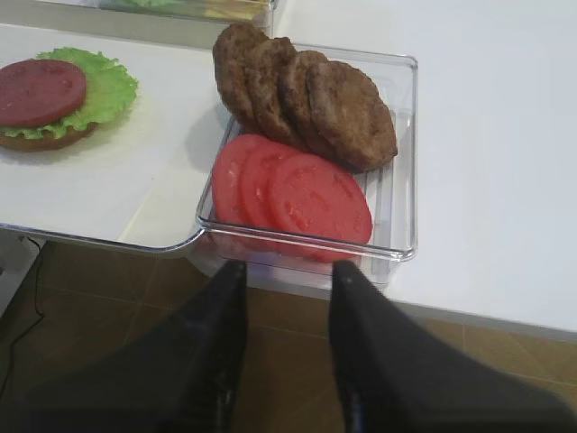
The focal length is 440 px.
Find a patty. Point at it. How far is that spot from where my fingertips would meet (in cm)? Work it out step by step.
Where the fingertips would meet: at (289, 293), depth ≈ 12.2 cm
Patty: at (352, 116), depth ≈ 32.7 cm
Ahead = object depth - fingertip depth = 32.7 - 12.2 = 20.5 cm
Right of the fingertips ≈ 4.6 cm
Down from the fingertips ≈ -8.9 cm
Total distance = sqrt(ahead^2 + right^2 + down^2) = sqrt(20.5^2 + 4.6^2 + (-8.9)^2) = 22.8 cm
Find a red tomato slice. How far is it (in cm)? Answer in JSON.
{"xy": [315, 198], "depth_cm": 29.1}
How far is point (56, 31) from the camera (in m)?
0.45
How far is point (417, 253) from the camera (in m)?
0.31
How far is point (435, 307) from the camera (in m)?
0.29
